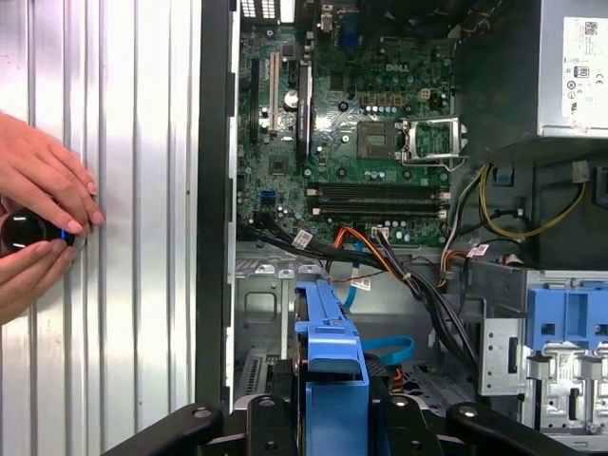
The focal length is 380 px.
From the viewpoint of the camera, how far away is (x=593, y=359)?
293mm

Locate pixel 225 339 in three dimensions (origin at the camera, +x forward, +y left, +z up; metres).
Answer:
(0.275, 0.056, -0.078)

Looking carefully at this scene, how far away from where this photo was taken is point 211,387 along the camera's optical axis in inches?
10.61

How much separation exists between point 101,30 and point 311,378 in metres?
0.48

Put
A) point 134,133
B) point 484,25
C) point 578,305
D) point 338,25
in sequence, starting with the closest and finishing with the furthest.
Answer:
point 578,305 → point 484,25 → point 338,25 → point 134,133

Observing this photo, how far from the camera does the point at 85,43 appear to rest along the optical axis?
0.43 metres

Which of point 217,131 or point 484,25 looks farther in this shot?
point 484,25

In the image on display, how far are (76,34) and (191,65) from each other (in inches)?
5.36

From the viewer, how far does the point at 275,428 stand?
0.10 metres

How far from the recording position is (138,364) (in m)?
0.44

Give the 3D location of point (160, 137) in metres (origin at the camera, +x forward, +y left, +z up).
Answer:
(0.438, 0.165, 0.111)

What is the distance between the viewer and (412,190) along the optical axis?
0.43 meters

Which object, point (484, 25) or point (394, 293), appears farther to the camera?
point (394, 293)

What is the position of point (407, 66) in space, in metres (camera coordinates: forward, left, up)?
(0.429, -0.120, 0.189)

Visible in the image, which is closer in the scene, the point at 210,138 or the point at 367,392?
the point at 367,392

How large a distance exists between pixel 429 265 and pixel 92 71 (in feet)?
1.49

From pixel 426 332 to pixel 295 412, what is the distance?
1.198 ft

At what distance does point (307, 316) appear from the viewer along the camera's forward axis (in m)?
0.17

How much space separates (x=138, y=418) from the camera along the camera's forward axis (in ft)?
1.45

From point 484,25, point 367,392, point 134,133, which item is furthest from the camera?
point 134,133

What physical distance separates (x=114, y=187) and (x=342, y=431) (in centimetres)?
40.7

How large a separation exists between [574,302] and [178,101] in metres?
0.44

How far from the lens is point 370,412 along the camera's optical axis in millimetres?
123
